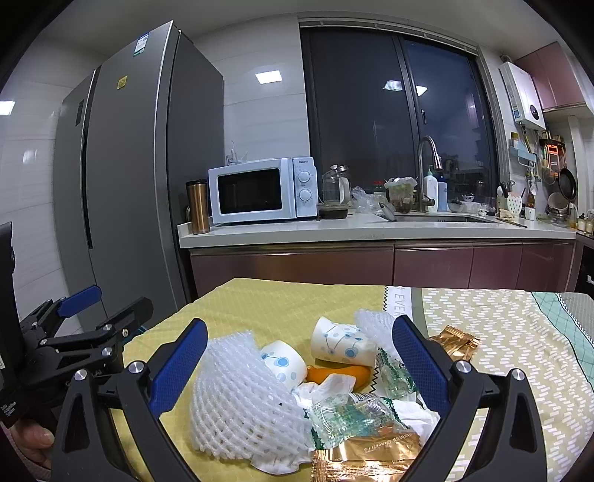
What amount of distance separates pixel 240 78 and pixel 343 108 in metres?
0.668

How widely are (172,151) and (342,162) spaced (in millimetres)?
937

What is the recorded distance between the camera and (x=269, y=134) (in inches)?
45.35

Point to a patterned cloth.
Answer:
[501, 333]

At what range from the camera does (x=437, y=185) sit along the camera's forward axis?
109.9cm

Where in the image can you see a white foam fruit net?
(237,404)

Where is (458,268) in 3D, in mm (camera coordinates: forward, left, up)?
(687, -588, -44)

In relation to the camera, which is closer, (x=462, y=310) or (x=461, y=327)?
(x=461, y=327)

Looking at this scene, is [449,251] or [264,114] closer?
[449,251]

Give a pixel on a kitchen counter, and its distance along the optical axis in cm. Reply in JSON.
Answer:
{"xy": [371, 230], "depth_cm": 69.4}

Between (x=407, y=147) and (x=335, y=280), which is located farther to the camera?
(x=407, y=147)

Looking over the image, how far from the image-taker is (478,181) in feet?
4.014

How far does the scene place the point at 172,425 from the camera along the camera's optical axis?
15.6cm

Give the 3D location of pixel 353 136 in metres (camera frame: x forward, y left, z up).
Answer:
(1.214, -0.336, 0.724)

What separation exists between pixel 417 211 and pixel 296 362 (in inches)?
46.57

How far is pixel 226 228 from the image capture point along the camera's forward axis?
2.782 feet

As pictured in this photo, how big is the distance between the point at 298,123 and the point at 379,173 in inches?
22.28

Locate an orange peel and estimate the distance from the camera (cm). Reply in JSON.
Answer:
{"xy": [339, 373], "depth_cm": 21.2}

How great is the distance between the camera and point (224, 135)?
115.5 cm

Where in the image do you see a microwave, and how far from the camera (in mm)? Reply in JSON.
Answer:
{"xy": [259, 193], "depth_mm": 898}

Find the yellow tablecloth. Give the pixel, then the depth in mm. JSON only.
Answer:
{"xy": [259, 300], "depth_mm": 439}

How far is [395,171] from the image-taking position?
1253 mm

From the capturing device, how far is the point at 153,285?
715 millimetres
